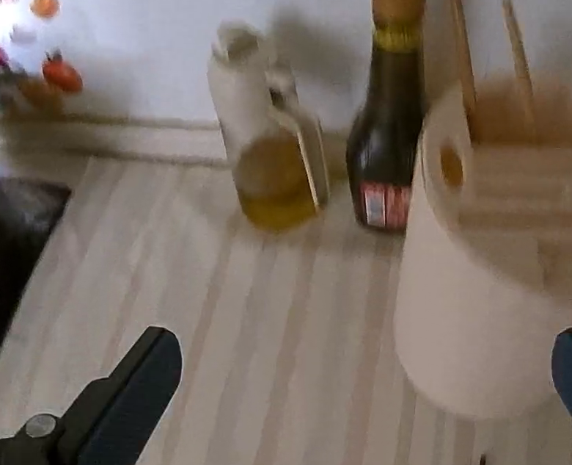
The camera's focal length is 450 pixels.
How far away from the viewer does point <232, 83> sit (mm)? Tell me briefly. Depth: 294mm.
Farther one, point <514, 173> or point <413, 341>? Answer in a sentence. The more distant is point <413, 341>.
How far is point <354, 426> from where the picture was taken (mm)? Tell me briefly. About 317mm from the camera.
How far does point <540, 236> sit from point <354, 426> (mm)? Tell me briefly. Roughly 224mm in a straight line.
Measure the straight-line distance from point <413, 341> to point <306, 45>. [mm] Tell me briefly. Looks like 237mm.
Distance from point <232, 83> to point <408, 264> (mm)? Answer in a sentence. It's about 167mm.
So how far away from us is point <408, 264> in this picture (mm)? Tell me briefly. 235mm.
